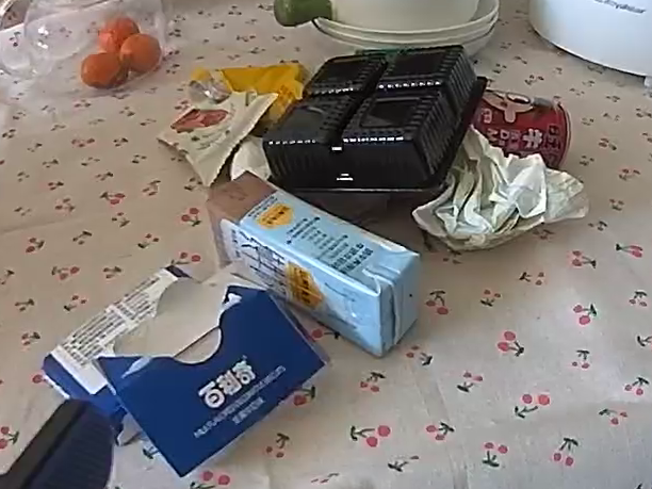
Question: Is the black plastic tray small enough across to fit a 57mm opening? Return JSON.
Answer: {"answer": false}

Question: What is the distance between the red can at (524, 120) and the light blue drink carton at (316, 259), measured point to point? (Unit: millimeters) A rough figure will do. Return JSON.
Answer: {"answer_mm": 173}

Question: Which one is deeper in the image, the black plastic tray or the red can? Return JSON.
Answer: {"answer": "red can"}

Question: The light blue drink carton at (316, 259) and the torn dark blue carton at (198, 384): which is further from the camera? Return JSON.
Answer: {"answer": "light blue drink carton"}

